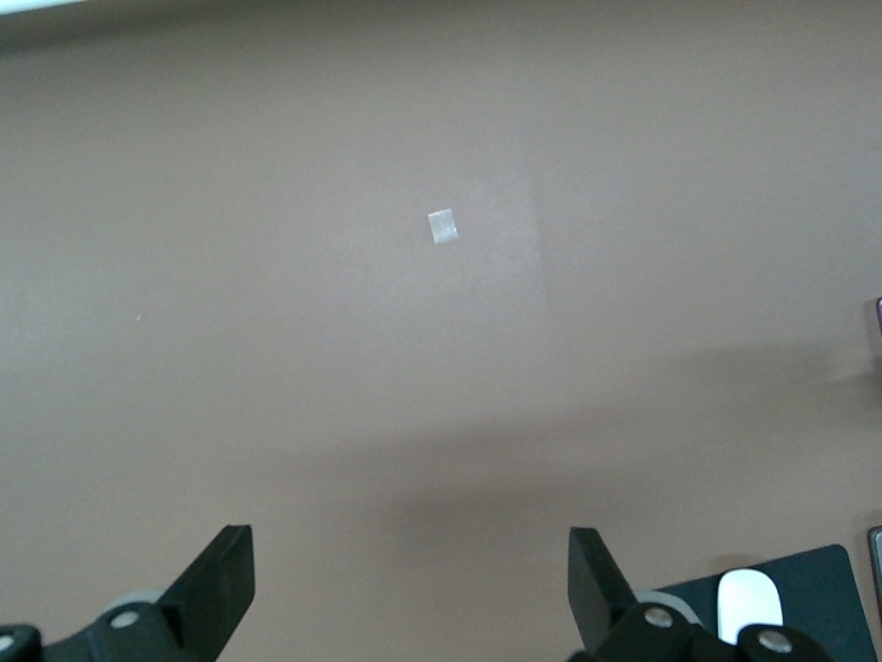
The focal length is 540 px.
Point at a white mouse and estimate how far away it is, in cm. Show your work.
Position in the image: (751, 602)
Edges: (717, 606), (780, 606)
Apparent size = 780 - 717 = 63 px
Actual size ~ 5.9 cm
Depth = focal length * actual size / apparent size = 540 * 5.9 / 63 = 50.6 cm
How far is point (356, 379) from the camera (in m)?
0.541
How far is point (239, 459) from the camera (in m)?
0.549
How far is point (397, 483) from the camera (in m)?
0.543
